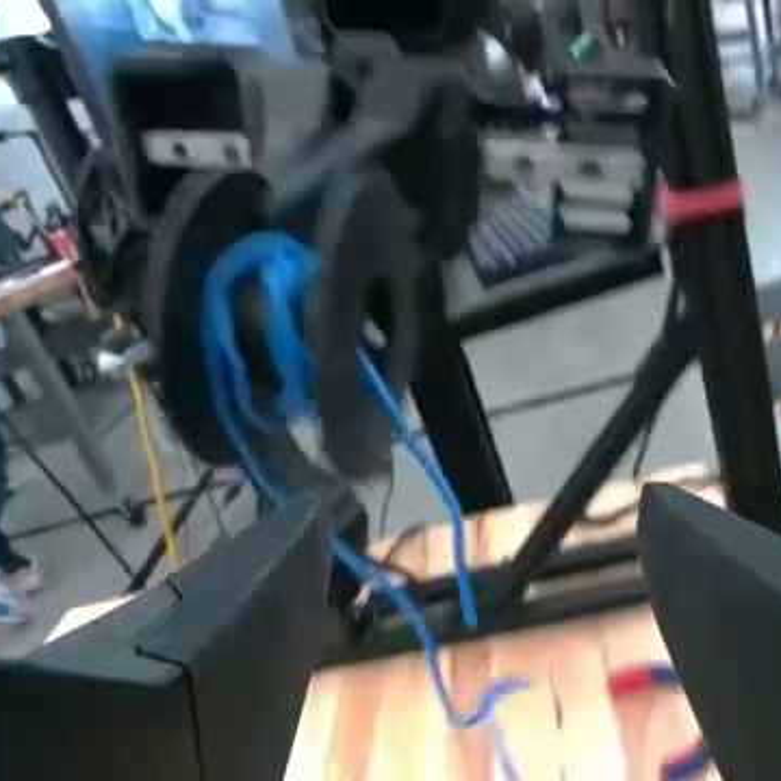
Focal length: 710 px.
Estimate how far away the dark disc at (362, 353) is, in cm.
17.3
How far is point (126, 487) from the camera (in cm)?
293.3
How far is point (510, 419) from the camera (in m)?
2.525
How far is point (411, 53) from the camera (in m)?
0.230
